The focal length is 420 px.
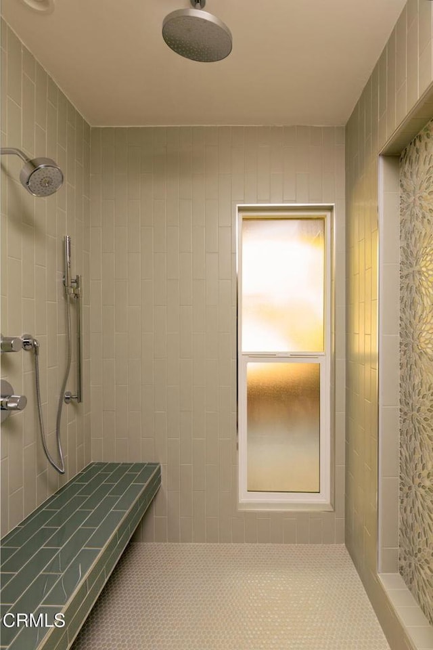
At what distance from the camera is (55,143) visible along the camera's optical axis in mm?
2057

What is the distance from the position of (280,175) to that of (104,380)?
159 cm

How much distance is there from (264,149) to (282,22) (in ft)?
2.80

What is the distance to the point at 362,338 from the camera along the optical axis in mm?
2068

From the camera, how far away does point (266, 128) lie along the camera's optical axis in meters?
2.45

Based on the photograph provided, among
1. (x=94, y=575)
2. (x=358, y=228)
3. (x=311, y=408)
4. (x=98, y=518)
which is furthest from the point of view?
(x=311, y=408)

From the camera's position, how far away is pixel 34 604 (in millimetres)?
1211

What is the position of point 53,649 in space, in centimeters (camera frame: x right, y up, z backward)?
(-44, -87, -113)

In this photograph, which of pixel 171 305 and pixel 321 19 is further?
pixel 171 305

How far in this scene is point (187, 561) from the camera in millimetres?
2293

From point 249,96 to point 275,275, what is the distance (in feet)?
3.18

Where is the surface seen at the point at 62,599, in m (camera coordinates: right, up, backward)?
(-0.45, -0.80, -1.24)

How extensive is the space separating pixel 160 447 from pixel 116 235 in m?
1.27

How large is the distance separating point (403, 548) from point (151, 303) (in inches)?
68.3

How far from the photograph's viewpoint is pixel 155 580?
211cm

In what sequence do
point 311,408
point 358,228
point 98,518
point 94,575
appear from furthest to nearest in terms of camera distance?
point 311,408, point 358,228, point 98,518, point 94,575

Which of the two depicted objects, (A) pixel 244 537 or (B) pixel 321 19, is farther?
(A) pixel 244 537

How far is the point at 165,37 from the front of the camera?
1.40 m

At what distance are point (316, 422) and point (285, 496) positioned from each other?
1.59 ft

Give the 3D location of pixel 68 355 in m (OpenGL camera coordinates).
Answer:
(-0.74, -0.15, -2.13)

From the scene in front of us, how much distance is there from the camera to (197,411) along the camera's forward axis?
248 cm

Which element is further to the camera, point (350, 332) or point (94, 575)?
point (350, 332)

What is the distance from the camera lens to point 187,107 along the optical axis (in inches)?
88.8
